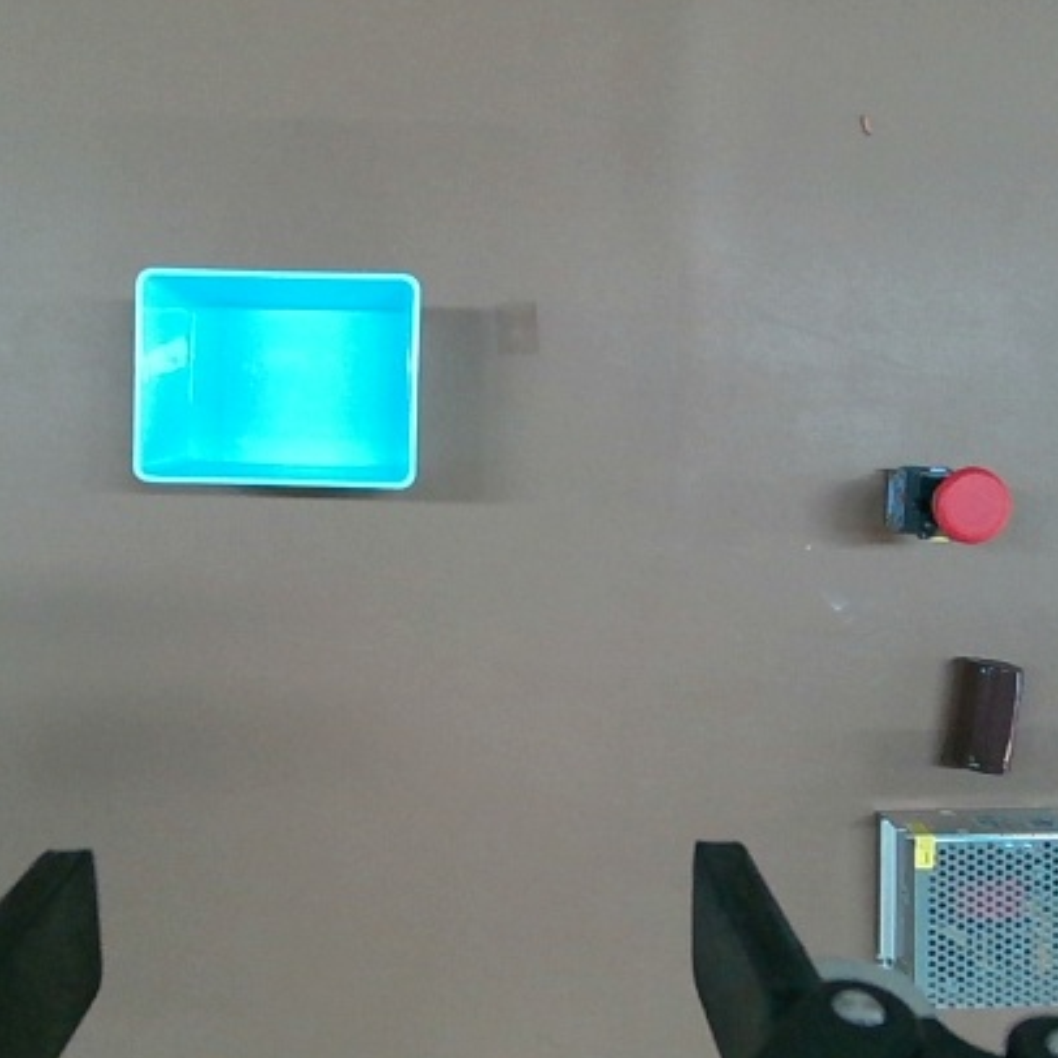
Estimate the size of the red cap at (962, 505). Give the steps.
Real size ~ 4.0 cm
Endpoints: (934, 505), (1012, 505)
Apparent size = 1012 - 934 = 78 px
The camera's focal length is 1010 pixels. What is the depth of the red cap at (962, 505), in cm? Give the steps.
Distance from the camera = focal length * real size / apparent size = 1010 * 4.0 / 78 = 51.8 cm
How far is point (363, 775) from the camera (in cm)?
58.4
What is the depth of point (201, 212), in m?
0.572
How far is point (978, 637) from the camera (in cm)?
57.9
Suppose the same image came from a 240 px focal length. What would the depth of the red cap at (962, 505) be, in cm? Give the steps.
Distance from the camera = focal length * real size / apparent size = 240 * 4.0 / 78 = 12.3 cm
